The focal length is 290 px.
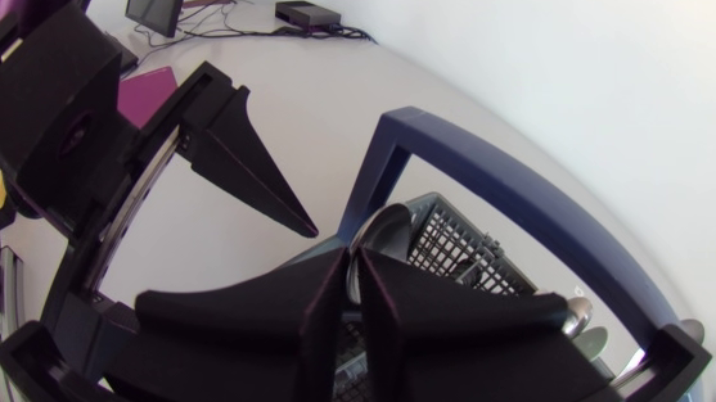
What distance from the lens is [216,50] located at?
0.60 metres

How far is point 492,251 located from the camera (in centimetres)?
17.9

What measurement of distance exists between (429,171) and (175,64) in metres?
0.60

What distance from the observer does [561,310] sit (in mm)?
46

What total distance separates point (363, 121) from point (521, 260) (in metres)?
0.32

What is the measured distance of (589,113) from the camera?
415 millimetres

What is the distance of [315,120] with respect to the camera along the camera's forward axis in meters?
0.45

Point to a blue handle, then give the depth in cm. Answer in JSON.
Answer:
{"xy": [509, 185], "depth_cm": 7.3}

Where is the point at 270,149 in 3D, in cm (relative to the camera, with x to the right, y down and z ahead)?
(-12.0, -7.0, 38.5)

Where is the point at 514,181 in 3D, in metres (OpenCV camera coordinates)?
(0.044, -0.005, 0.073)

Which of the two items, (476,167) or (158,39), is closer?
(476,167)

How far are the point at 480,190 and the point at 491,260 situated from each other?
0.403 feet

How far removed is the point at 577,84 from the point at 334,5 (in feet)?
2.61

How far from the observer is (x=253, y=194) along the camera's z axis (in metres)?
0.13

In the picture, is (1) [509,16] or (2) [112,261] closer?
(2) [112,261]

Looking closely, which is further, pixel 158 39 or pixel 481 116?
pixel 158 39

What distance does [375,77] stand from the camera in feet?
1.94

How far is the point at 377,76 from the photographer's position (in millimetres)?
596
